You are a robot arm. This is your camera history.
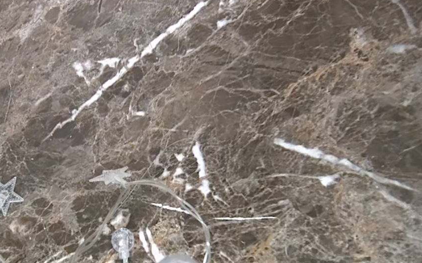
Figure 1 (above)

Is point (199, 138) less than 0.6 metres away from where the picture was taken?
yes

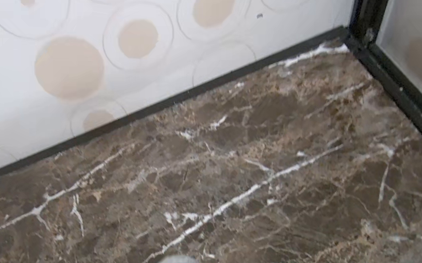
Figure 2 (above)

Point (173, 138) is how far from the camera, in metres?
0.50 metres

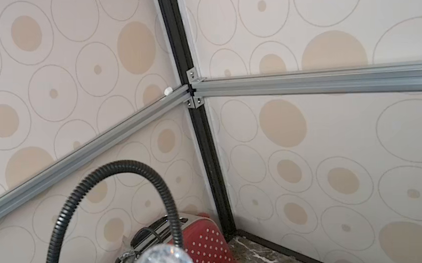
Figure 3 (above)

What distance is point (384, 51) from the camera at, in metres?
0.60 metres

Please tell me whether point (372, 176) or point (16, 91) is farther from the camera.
point (372, 176)

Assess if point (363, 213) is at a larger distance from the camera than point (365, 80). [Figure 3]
yes

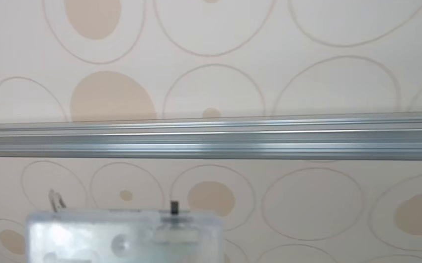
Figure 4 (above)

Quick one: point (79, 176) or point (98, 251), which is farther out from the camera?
point (79, 176)

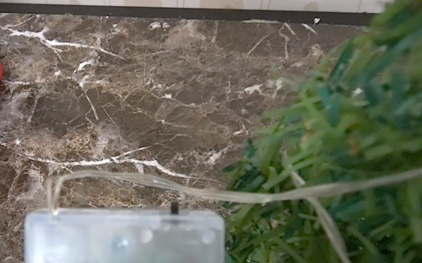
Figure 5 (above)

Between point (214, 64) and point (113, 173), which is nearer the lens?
point (113, 173)

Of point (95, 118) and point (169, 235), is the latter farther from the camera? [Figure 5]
no

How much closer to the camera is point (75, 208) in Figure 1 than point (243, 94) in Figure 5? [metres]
0.17 metres

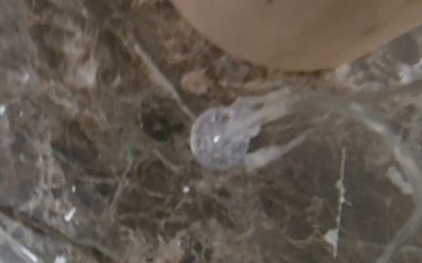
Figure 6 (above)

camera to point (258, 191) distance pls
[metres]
0.11 metres

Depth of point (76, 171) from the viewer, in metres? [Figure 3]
0.67 metres

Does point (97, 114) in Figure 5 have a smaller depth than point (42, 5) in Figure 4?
no

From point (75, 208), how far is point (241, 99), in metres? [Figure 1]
0.15 metres

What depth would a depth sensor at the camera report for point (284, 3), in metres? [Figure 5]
0.50 metres

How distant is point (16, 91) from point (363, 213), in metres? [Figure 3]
0.71 metres

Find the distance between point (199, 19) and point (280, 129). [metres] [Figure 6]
0.04 metres

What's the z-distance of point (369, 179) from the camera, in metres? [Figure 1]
0.25 metres

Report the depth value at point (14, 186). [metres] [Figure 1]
0.25 metres

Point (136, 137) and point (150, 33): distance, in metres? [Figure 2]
0.14 metres

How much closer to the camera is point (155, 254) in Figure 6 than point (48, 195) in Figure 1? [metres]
0.15 metres

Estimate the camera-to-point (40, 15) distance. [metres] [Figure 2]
0.42 metres

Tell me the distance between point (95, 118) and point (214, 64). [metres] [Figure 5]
0.16 metres

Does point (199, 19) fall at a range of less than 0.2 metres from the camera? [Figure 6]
yes

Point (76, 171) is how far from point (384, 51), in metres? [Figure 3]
0.57 metres

